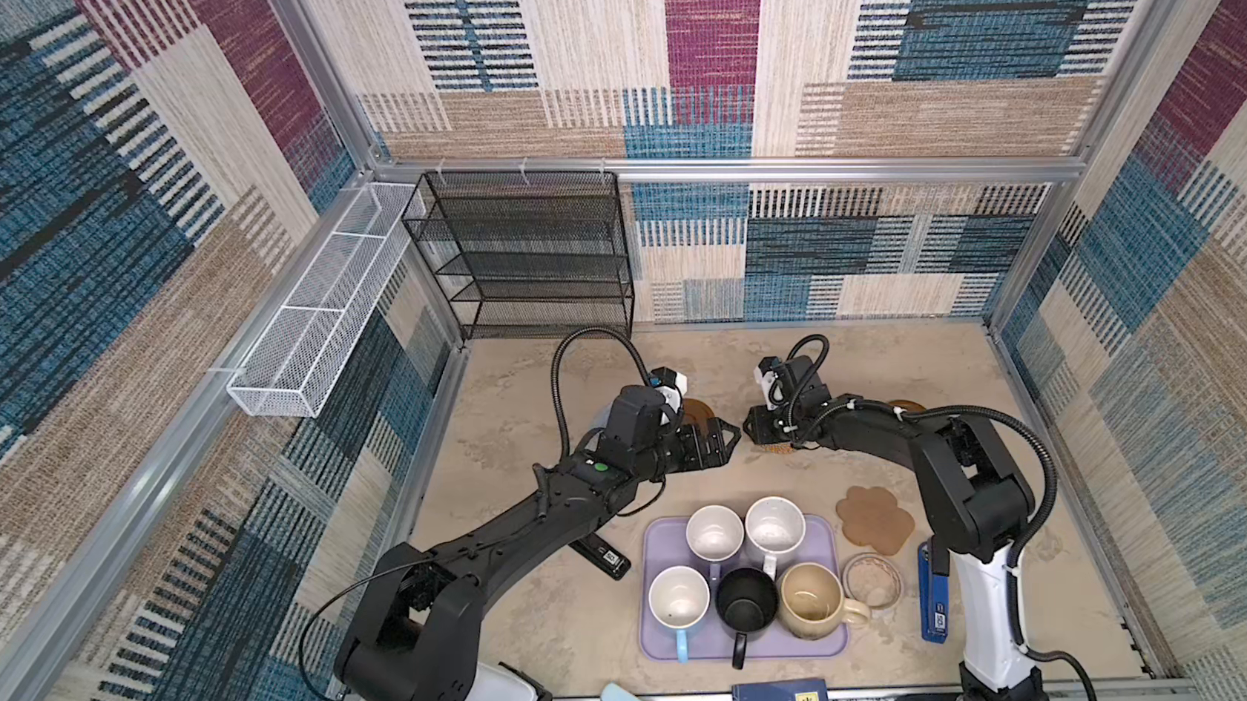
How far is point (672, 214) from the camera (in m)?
1.058
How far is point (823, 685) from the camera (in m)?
0.762
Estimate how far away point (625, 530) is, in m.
0.933
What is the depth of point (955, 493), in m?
0.566
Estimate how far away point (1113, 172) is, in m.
0.901
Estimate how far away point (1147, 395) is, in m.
0.847
